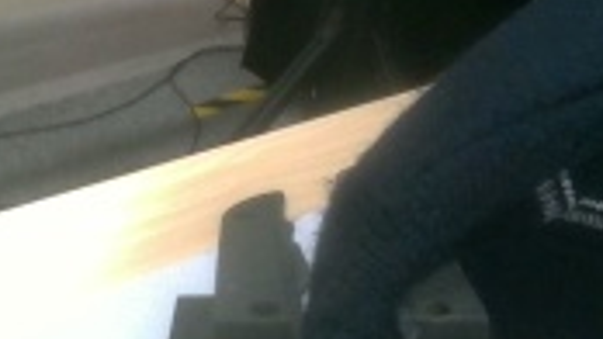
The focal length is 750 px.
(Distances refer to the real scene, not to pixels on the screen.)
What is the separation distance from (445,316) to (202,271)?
317mm

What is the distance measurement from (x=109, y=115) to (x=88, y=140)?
0.115 m

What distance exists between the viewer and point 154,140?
1.654 meters

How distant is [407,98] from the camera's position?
25.22 inches

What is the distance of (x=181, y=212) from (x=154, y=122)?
50.59 inches

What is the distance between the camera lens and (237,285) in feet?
0.295

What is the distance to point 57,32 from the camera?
196.8cm

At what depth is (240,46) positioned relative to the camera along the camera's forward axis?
2.099 m

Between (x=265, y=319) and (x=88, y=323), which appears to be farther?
(x=88, y=323)

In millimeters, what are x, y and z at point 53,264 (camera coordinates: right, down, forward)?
(-137, 52, 403)

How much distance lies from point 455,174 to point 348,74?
1.569 m

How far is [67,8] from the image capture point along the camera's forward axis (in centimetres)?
208.7

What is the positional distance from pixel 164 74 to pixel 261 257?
183.7cm

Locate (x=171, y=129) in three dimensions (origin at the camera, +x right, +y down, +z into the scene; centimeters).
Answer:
(-29.7, -8.9, 170.0)

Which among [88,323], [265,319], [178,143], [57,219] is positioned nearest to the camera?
[265,319]

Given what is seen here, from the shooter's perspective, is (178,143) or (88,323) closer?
(88,323)

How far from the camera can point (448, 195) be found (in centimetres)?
10.0

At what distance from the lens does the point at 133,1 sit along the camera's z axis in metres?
2.202

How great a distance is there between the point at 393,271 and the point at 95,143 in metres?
1.583

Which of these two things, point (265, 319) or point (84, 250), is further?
point (84, 250)

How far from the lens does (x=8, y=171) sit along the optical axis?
4.848 ft

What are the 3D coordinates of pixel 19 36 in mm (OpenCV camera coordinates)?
(-734, -345, 1920)

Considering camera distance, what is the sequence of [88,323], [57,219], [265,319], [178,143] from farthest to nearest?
[178,143] → [57,219] → [88,323] → [265,319]
